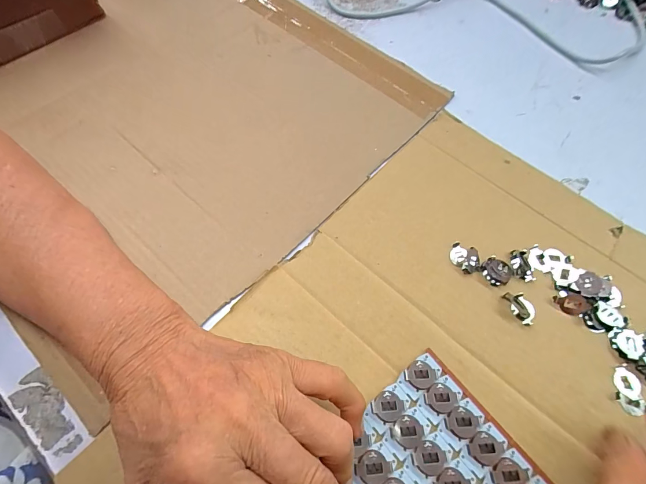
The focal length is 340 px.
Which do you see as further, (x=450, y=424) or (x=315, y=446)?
(x=450, y=424)

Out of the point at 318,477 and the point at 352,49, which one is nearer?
the point at 318,477

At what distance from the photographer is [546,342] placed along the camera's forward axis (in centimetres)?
24.5

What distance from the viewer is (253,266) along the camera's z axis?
0.857 ft

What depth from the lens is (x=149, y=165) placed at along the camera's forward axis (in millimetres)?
296

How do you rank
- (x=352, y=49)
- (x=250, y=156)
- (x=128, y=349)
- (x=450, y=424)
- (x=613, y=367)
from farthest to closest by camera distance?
(x=352, y=49) > (x=250, y=156) > (x=613, y=367) > (x=450, y=424) > (x=128, y=349)

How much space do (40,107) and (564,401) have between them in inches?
19.35

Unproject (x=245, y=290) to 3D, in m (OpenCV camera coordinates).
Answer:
(-0.057, 0.035, 0.251)

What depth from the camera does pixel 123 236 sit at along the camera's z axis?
26.0 cm

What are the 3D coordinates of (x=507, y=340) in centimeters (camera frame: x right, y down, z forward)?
(13.2, 7.0, 24.5)

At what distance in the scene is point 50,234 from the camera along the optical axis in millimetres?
207

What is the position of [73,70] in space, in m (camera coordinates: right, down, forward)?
(-0.251, -0.172, 0.344)

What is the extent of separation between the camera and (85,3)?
356 millimetres

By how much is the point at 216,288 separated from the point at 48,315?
9.5cm

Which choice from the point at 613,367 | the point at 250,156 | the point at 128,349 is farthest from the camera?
the point at 250,156

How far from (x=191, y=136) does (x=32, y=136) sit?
0.139 meters

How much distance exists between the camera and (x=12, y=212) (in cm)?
20.8

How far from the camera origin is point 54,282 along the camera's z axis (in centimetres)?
19.4

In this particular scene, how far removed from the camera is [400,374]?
0.227 metres

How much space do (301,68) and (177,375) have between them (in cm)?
32.0

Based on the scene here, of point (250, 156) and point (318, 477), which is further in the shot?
point (250, 156)

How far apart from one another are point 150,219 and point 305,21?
30.5 cm

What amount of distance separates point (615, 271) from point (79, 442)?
1.299 ft
